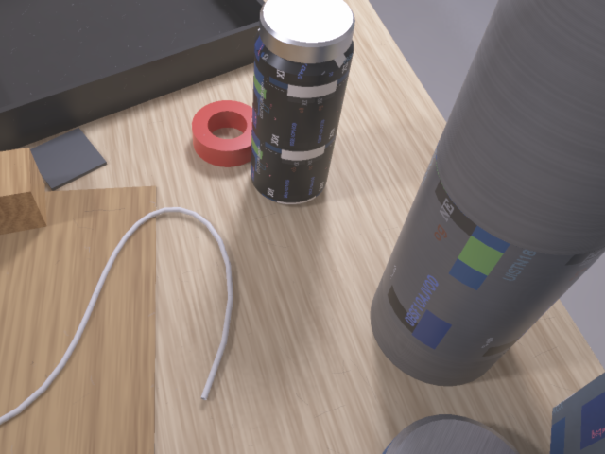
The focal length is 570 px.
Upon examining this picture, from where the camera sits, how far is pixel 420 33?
5.793ft

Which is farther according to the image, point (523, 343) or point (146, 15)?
point (146, 15)

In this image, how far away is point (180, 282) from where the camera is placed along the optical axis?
39.0cm

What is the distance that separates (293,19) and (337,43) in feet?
0.098

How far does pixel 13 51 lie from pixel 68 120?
0.116 metres

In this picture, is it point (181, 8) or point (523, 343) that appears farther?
point (181, 8)

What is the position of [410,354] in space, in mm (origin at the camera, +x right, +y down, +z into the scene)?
(65, 77, 349)

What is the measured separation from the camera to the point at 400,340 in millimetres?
348

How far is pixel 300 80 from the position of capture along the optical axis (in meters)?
0.334

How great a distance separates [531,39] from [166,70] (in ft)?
1.154

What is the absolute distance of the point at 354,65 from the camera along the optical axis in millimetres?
541

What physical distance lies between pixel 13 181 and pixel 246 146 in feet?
0.557

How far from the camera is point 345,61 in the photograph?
34.0 centimetres

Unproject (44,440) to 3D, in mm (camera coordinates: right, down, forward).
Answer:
(-149, 123, 319)

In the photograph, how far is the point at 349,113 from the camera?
503 millimetres

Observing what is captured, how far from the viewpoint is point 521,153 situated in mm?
209
